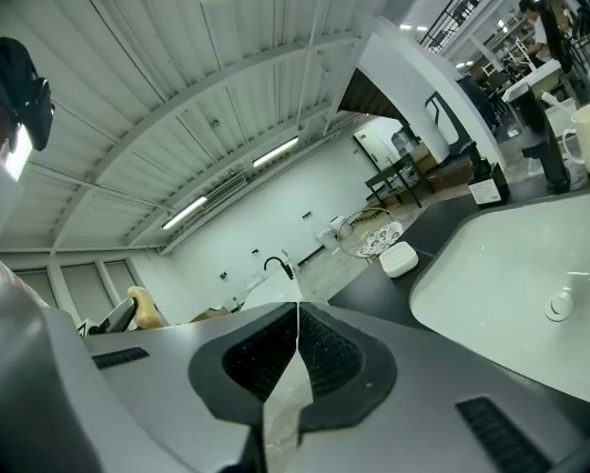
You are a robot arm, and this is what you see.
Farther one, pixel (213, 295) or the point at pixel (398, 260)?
pixel (213, 295)

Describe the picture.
A tilted wide-angle view from a gripper shows a dark counter with a white sink basin, in a large white room with an arched ceiling and strip lights.

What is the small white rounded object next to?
It is on the dark counter next to the white sink basin.

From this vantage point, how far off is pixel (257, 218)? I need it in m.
4.25

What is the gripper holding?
Nothing that can be seen.

